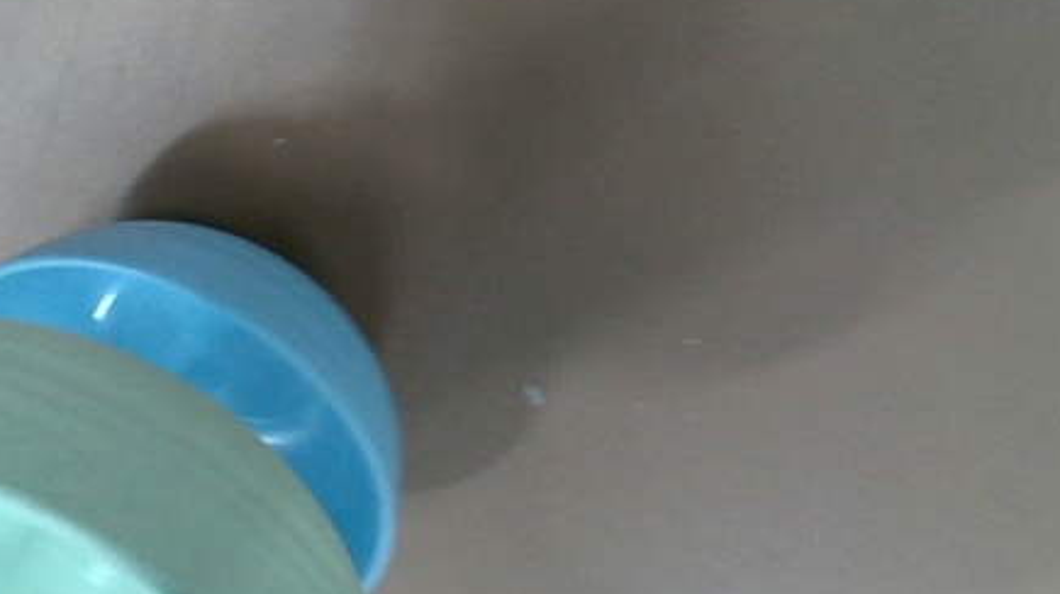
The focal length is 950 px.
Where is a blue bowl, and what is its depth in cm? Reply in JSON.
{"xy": [279, 383], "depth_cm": 26.5}
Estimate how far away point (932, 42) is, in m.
0.19
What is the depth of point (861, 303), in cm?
22.9
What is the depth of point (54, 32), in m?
0.25
